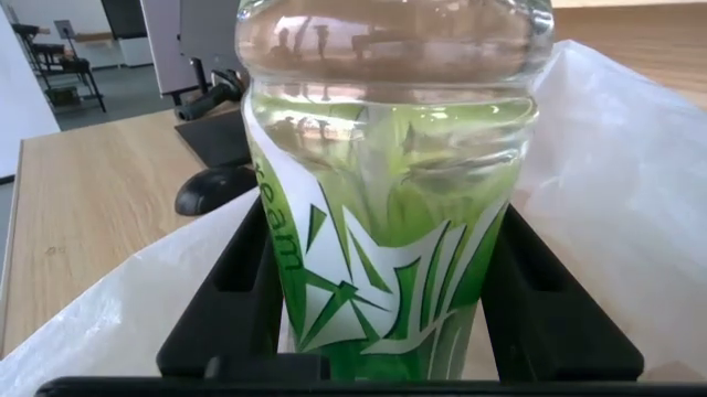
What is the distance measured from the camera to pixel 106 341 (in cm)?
16.8

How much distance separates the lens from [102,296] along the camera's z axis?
0.191 meters

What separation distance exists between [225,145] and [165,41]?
66.3cm

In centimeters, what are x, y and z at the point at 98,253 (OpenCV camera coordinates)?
(-22.4, 4.8, 31.8)

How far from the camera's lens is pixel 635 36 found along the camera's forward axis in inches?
10.67

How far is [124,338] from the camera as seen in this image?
16.9 centimetres

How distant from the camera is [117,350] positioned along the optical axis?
0.539 ft

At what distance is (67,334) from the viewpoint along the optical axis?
174 millimetres

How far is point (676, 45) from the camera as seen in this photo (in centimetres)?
25.5

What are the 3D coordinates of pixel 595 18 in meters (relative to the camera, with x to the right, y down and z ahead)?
(0.195, -0.144, 0.285)

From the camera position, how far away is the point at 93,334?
0.566 ft

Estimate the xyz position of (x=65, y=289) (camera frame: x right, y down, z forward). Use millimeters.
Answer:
(-224, 71, 281)

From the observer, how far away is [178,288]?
19.3 centimetres
